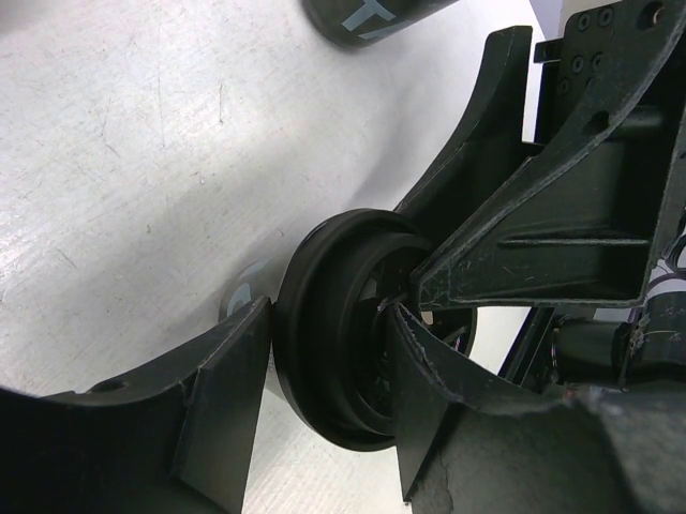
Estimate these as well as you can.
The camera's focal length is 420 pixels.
Measured from the camera, the closer of the point at (148,288) and the point at (265,213) is the point at (148,288).
The distance of the point at (183,284) from the point at (38,177) is about 8 cm.
In camera coordinates, the point at (183,284) has a depth of 21 cm.
Looking through the camera, the point at (176,146) is about 21 cm away.
